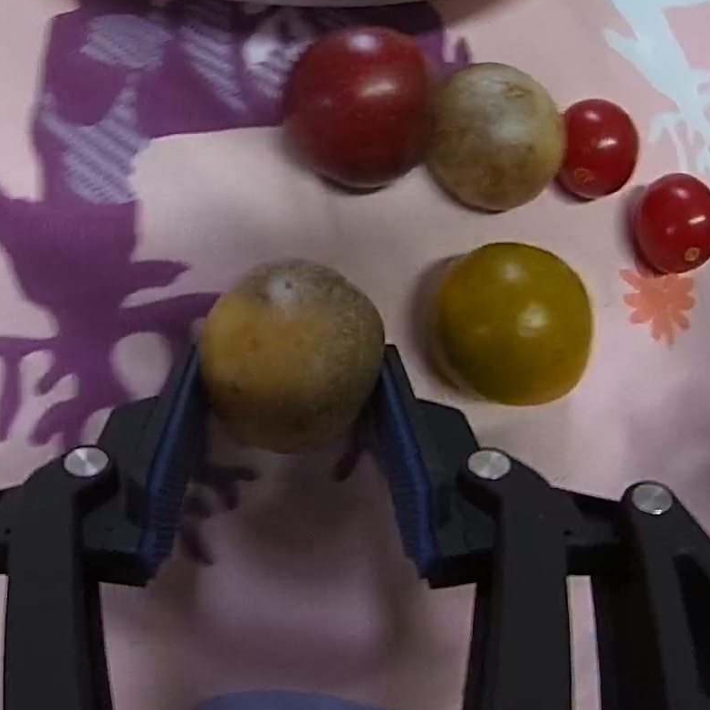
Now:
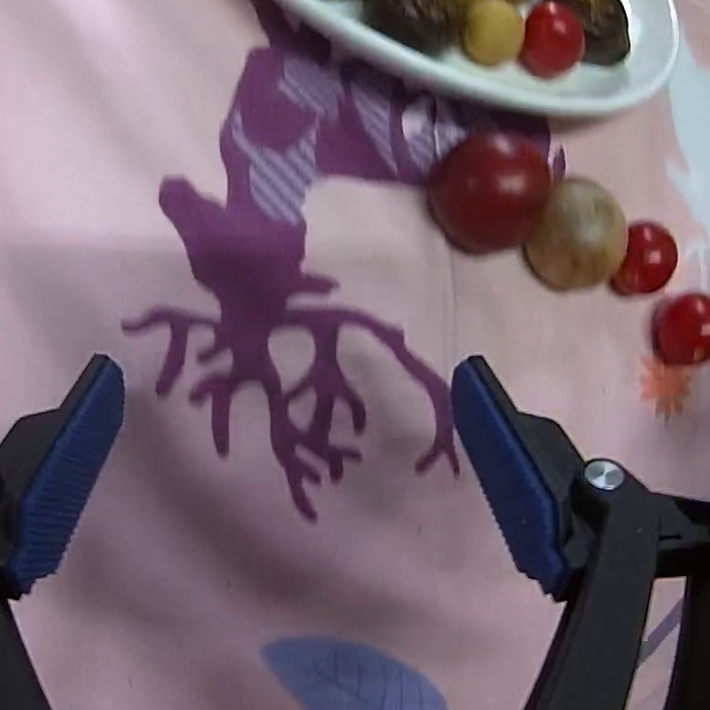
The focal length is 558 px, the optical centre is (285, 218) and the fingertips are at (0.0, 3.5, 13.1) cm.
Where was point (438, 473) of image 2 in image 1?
[363, 478]
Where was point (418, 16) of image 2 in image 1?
out of view
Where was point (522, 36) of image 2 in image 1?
out of view
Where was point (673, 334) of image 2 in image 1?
[655, 234]
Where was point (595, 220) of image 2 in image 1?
[509, 113]
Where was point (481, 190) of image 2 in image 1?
[339, 107]
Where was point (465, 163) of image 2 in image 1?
[311, 78]
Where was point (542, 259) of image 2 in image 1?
[453, 176]
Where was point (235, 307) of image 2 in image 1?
[69, 321]
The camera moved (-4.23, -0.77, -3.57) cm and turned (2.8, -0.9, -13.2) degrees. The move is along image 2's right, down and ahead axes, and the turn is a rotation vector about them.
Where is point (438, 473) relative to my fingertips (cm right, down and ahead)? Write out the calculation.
In image 1: (363, 478)
Lens distortion: too large to triangulate
Depth by eye ≈ 15.7 cm
Right of the camera ≈ 4.8 cm
Down from the camera ≈ 8.0 cm
From the fingertips = (right, down, depth) - fingertips = (4.8, 8.0, 15.7) - (0.0, 3.5, 13.1) = (4.8, 4.5, 2.6) cm
Between the fingers? no
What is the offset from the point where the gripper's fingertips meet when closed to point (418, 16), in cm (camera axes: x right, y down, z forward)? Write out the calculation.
In image 1: out of view, so can't triangulate
Depth by eye ≈ 18.4 cm
Right of the camera ≈ 4.7 cm
Down from the camera ≈ -7.1 cm
From the fingertips = (right, down, depth) - fingertips = (4.7, -7.1, 18.4) - (0.0, 3.5, 13.1) = (4.7, -10.6, 5.3) cm
Between the fingers? no
